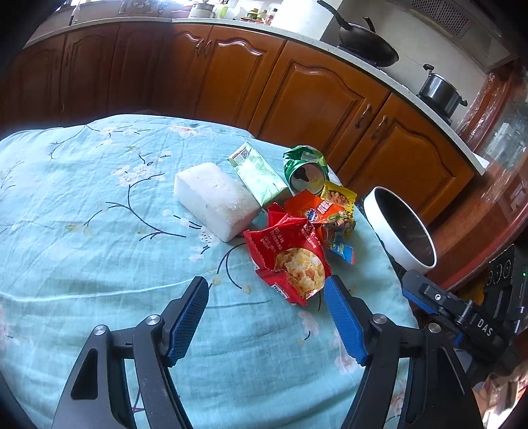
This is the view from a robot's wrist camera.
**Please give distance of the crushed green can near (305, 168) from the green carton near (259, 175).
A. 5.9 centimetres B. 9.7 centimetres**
B

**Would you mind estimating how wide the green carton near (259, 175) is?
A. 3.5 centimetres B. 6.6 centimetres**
A

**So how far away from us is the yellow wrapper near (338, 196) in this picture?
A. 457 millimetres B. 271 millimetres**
B

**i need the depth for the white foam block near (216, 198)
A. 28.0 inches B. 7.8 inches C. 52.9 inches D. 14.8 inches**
B

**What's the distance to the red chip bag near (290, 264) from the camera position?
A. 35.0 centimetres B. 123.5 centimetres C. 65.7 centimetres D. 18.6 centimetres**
D

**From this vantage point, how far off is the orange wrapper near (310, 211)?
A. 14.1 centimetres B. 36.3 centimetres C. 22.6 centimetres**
C

